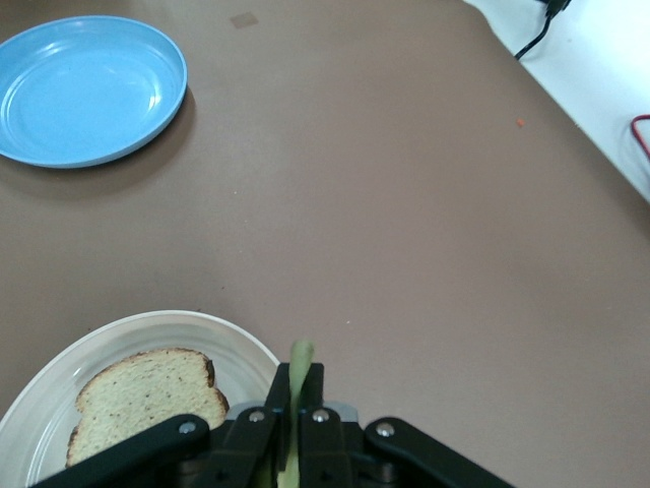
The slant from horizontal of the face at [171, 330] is 20°.
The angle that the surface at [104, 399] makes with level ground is 6°.
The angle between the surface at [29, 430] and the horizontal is 27°.
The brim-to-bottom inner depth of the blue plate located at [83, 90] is 2cm.
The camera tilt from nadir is 27°.
